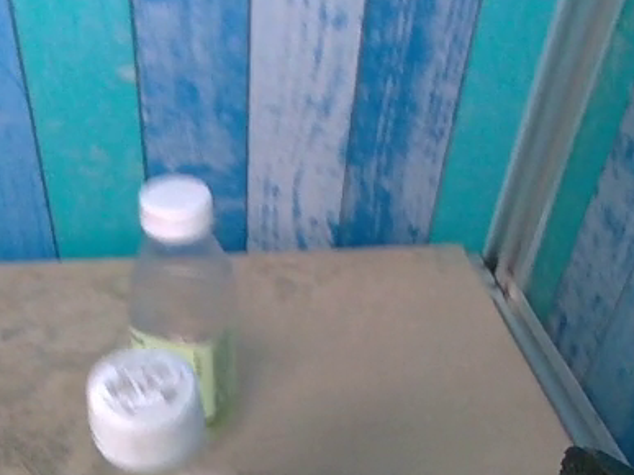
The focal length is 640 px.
- breadth of the white cap at (144, 402): 30 millimeters
- measured depth of the bottle at (182, 294): 368 millimeters
